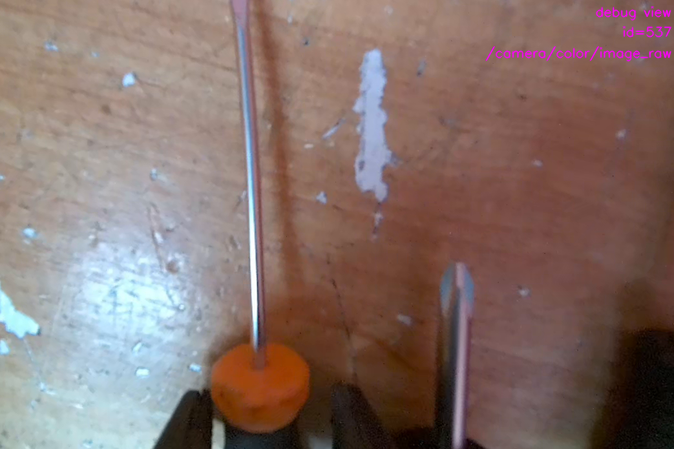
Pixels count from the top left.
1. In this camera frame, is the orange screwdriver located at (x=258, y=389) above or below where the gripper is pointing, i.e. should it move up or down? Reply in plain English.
Move the hand up.
